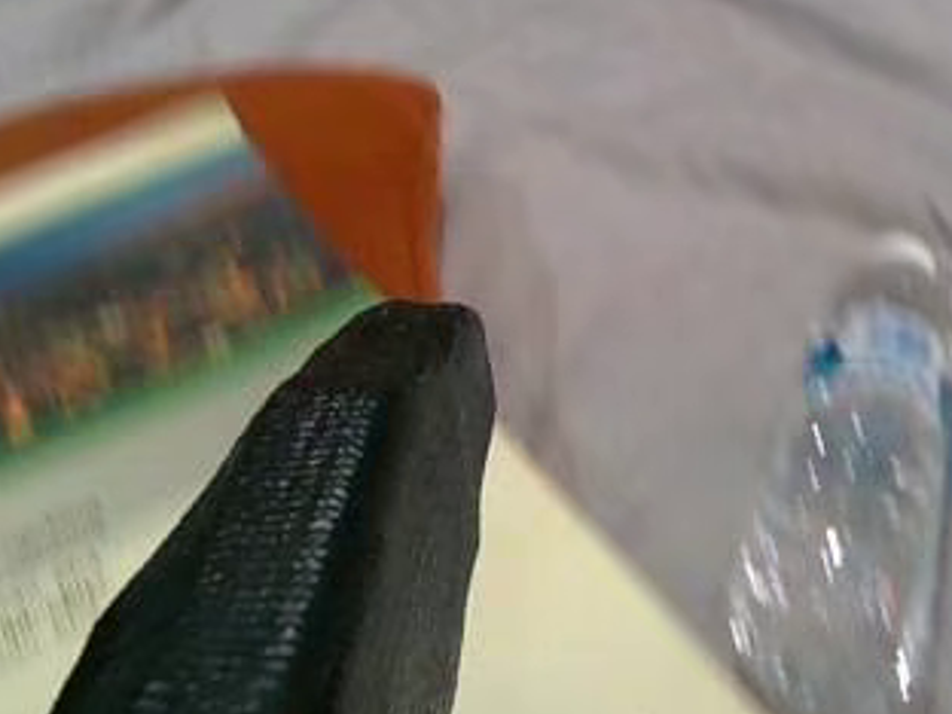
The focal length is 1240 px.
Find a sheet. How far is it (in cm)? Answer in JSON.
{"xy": [733, 19], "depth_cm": 71.6}
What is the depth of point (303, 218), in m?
0.370
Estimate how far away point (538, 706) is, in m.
0.249
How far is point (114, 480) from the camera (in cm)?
29.2
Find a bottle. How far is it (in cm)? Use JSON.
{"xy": [834, 578], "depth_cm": 39.2}
